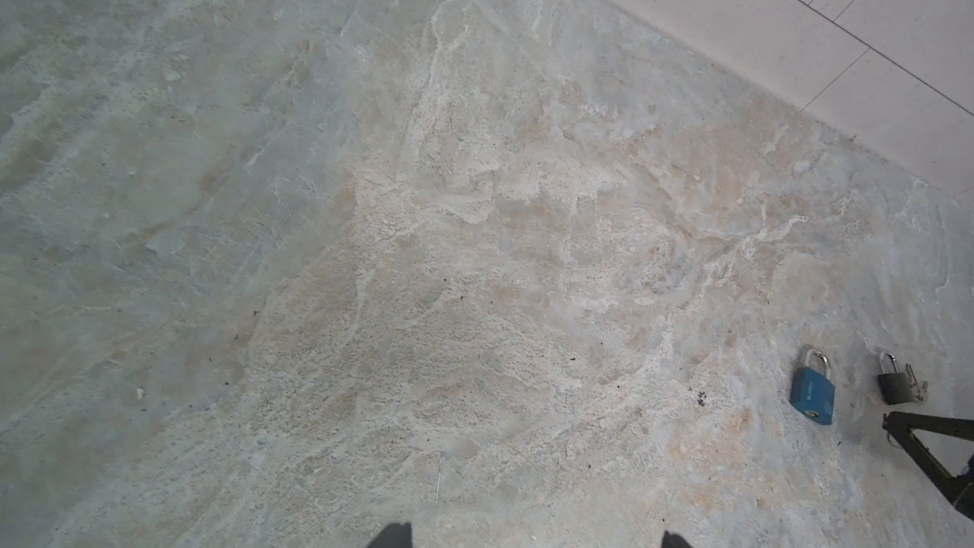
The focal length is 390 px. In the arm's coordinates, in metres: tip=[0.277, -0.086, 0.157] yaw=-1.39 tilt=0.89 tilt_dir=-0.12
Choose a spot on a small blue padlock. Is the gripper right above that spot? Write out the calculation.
Small blue padlock: pixel (813, 389)
Spot straight below the gripper: (442, 510)
Gap right in the picture ≈ 0.309 m
Gap up in the picture ≈ 0.082 m
Picture right, in the arm's axes = (cos(yaw), sin(yaw)) = (cos(-1.39), sin(-1.39)) = (0.180, -0.984)
Picture up, in the arm's axes = (-sin(yaw), cos(yaw)) = (0.984, 0.180)
Move = gap right × picture right + gap up × picture up = 0.309 × (0.180, -0.984) + 0.082 × (0.984, 0.180) = (0.136, -0.289) m
Target = tip + move = (0.277, -0.086) + (0.136, -0.289) = (0.413, -0.375) m
Distance to move = √(0.136² + (-0.289)²) = 0.319 m
Lined up (within 0.02 m)? 0.319 ≥ 0.02, so no
